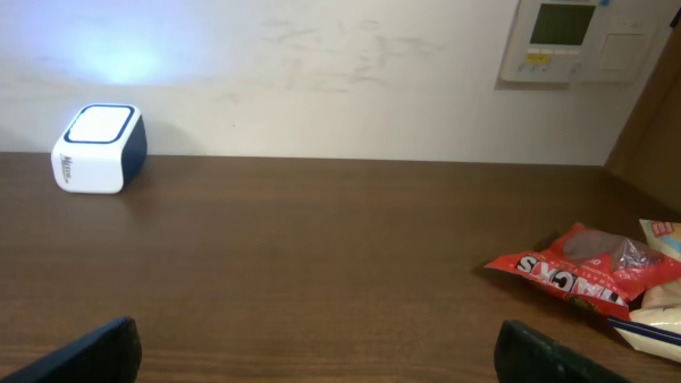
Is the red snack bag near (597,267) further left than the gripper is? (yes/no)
No
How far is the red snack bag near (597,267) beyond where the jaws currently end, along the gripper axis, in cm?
20.1 centimeters
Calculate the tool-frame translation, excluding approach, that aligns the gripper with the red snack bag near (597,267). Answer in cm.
Right by 25.0 centimeters; down by 11.7 centimeters
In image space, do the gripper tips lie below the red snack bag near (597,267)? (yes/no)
Yes
